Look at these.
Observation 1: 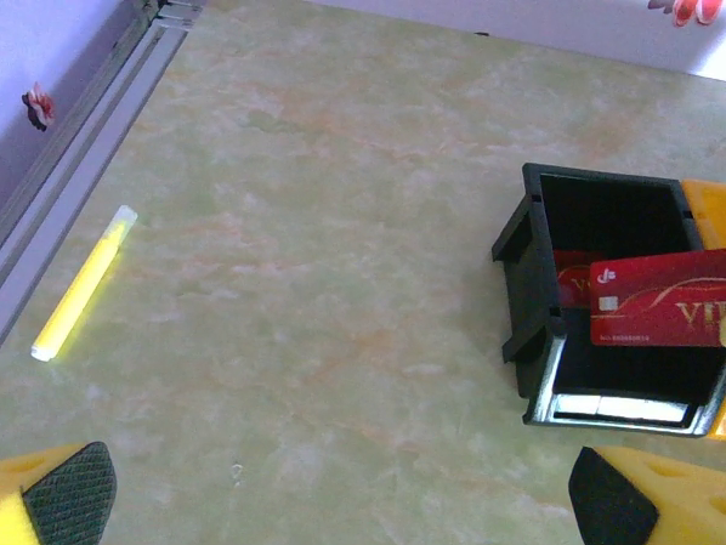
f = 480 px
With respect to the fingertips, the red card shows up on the right side of the frame.
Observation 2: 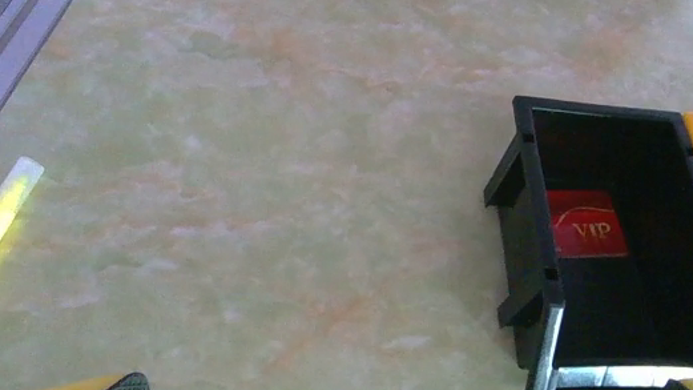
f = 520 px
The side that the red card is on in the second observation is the right.
